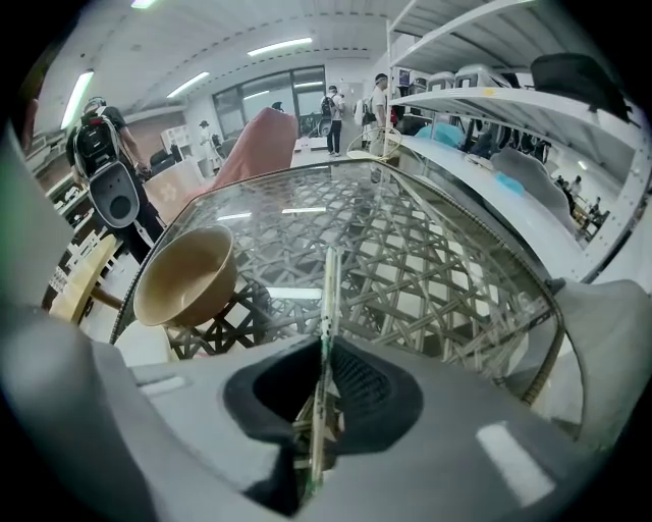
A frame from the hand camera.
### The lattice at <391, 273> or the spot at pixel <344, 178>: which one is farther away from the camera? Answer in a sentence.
It's the spot at pixel <344, 178>.

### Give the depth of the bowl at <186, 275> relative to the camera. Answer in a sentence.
I'd say 142 mm.

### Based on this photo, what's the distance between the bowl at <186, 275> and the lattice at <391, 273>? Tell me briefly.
~231 mm

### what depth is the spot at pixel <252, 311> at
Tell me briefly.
Roughly 142 mm.

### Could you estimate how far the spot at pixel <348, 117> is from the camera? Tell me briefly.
Somewhere near 3014 mm.

